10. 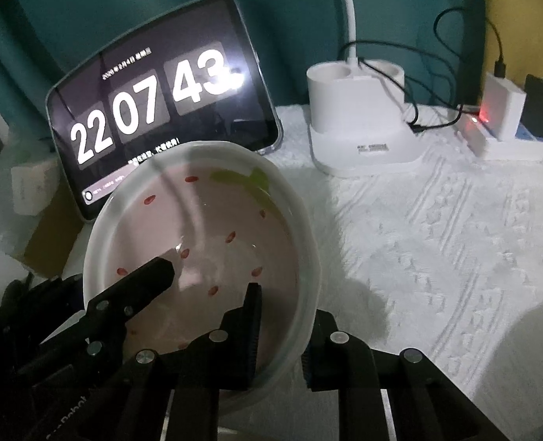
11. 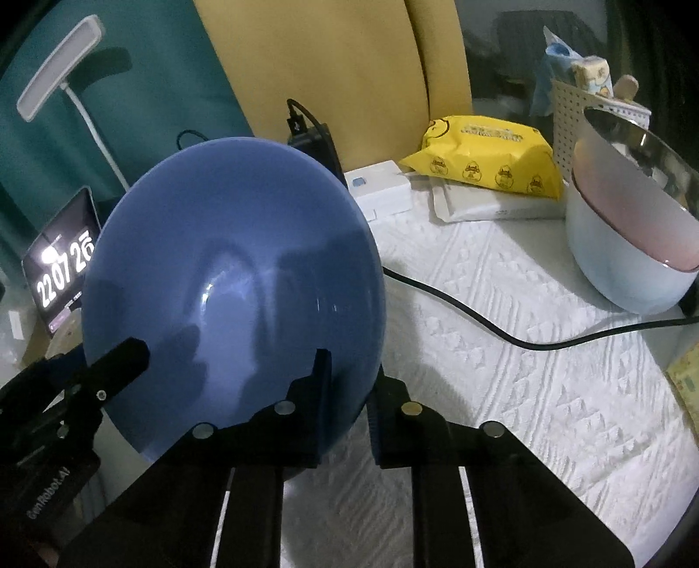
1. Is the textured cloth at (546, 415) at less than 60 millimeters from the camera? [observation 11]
No.
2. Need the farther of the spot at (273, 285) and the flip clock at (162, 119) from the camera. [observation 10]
The flip clock at (162, 119).
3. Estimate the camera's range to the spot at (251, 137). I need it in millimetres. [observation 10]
213 millimeters.
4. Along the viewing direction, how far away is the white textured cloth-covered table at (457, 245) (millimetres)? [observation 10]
134 millimeters.
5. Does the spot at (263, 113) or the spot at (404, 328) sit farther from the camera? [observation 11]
The spot at (263, 113).
